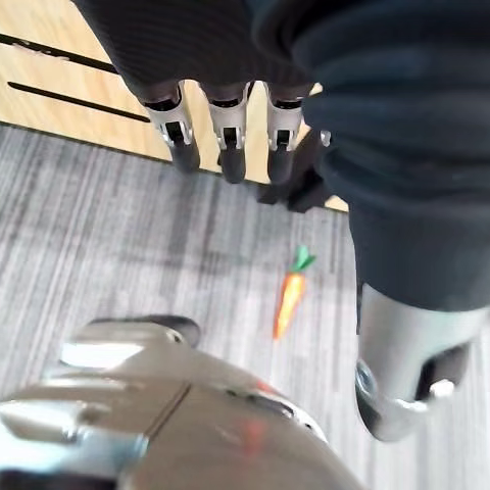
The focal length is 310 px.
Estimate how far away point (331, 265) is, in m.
0.720
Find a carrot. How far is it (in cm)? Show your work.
Pixel: (293, 288)
Opposite edges: (277, 339), (305, 248)
Apparent span = sqrt((305 - 277)**2 + (339 - 248)**2) = 95 px
True span ~ 21.1 cm
Depth = focal length * true span / apparent span = 310 * 21.1 / 95 = 68.9 cm
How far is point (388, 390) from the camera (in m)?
0.100
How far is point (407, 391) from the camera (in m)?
0.096
